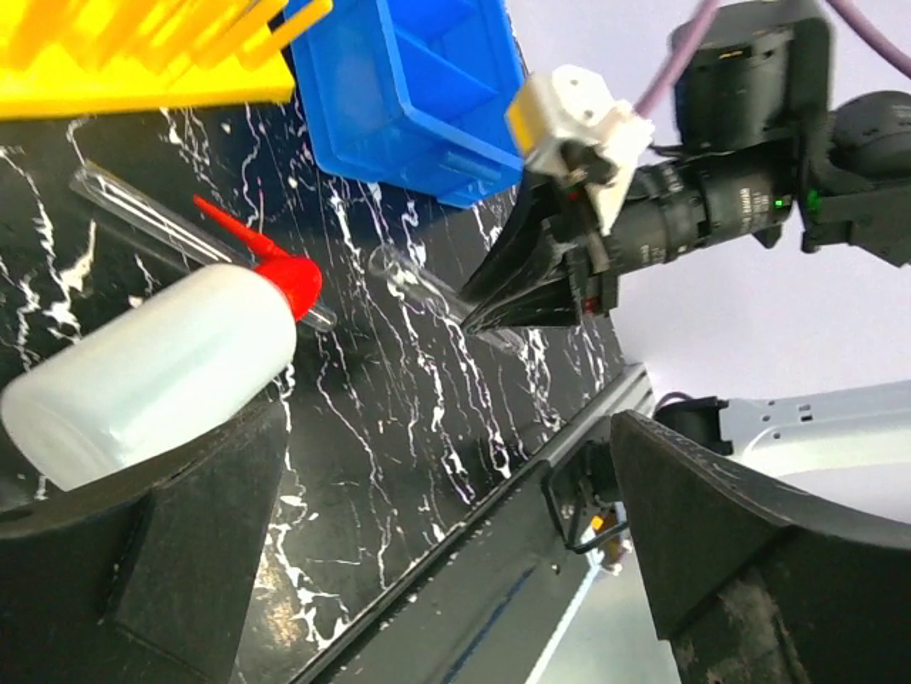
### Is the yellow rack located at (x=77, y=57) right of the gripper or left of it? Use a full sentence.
To grasp the yellow rack located at (x=77, y=57), the jaws have to slide left.

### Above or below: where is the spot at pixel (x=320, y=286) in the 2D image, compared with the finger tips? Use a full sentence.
In the 2D image, the spot at pixel (x=320, y=286) is above the finger tips.

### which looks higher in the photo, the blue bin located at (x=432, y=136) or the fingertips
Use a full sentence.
The blue bin located at (x=432, y=136) is higher in the photo.

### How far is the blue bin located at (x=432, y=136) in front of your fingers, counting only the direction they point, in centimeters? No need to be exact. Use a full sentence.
Depth-wise, along the approach, the blue bin located at (x=432, y=136) lies in front of the fingers by 24 centimeters.

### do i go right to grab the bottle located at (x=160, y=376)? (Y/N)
N

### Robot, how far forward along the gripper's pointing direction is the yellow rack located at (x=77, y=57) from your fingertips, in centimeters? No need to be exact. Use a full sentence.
Looking down the gripper's axis, the fingertips are behind the yellow rack located at (x=77, y=57) by 17 centimeters.

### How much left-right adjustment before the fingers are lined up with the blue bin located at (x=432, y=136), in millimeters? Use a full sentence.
Measured sideways from the fingers, the position of the blue bin located at (x=432, y=136) is 16 millimeters left.

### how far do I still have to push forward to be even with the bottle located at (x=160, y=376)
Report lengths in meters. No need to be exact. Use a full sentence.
In the gripper's forward direction, the gap from the tips to the bottle located at (x=160, y=376) measures 0.04 meters.

